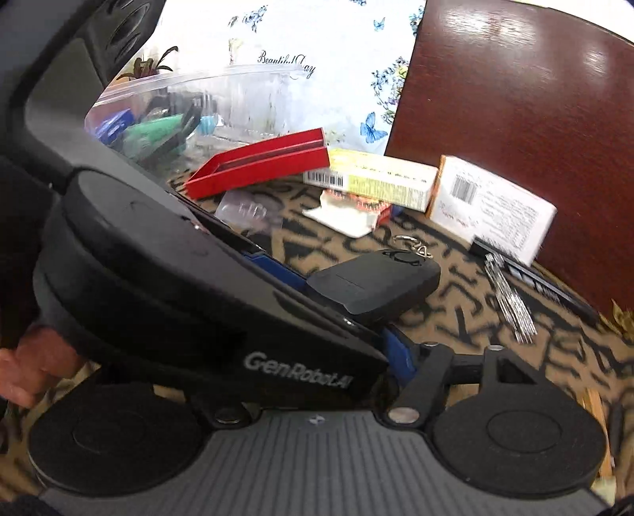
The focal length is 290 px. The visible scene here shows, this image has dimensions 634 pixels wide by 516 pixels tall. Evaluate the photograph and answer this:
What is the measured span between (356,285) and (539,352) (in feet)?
0.417

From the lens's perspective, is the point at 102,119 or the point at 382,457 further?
the point at 102,119

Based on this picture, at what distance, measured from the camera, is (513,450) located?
3.9cm

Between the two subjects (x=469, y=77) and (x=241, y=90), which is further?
(x=241, y=90)

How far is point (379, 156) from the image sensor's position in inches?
10.73

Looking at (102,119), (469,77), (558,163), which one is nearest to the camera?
(558,163)

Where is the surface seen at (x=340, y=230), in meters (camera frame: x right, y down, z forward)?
(0.016, -0.024, 0.227)

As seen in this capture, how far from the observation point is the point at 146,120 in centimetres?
26.8

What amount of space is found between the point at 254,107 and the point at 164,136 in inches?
5.63

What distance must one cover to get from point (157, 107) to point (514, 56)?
1.188ft

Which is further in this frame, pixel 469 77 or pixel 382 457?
pixel 469 77

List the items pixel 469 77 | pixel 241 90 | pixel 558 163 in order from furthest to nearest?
pixel 241 90
pixel 469 77
pixel 558 163

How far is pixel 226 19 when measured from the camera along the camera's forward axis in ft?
1.499

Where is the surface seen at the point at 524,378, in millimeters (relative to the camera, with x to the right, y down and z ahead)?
(63, 35, 69)

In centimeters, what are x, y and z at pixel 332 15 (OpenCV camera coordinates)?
(1.6, -30.0, 26.8)

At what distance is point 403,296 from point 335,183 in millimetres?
142

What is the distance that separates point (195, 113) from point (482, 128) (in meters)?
0.316

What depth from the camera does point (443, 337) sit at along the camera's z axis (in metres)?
0.152

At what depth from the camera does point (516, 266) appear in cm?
19.0

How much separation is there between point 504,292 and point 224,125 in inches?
14.39

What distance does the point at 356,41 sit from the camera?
0.261 m

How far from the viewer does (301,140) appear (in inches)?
12.11

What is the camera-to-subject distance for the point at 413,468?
1.63 inches
